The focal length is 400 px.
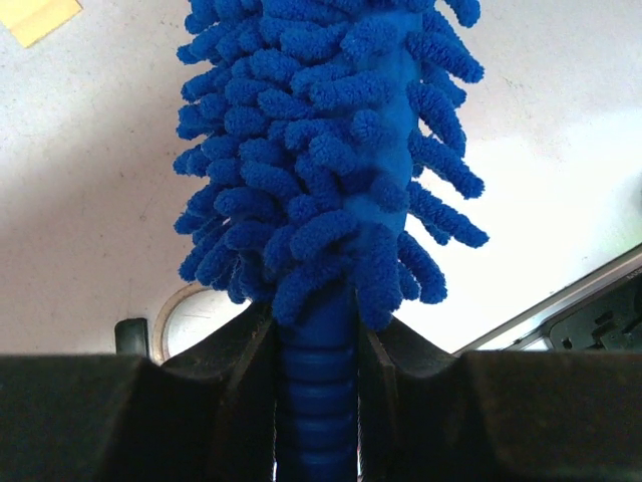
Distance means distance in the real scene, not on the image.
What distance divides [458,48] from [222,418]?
0.351 ft

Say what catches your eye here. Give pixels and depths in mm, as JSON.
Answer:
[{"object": "duster", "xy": [321, 151], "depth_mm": 97}]

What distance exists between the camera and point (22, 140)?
0.289 meters

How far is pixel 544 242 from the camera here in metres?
0.304

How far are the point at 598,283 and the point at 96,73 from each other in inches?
16.36

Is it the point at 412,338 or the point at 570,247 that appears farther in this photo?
the point at 570,247

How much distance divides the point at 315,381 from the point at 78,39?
12.54 inches

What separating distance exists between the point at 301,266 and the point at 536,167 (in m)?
0.271

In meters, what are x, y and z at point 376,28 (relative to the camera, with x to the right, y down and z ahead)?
(0.014, -0.053, 0.098)

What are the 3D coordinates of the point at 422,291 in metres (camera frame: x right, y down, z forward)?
(0.028, 0.014, 0.110)

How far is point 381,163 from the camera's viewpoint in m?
0.103

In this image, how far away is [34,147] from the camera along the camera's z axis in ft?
0.949

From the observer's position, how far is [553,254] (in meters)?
0.304

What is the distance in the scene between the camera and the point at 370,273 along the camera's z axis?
0.324 feet

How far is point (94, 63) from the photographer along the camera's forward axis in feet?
0.954

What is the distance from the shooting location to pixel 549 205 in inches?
11.97

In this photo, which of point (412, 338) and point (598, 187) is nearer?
point (412, 338)
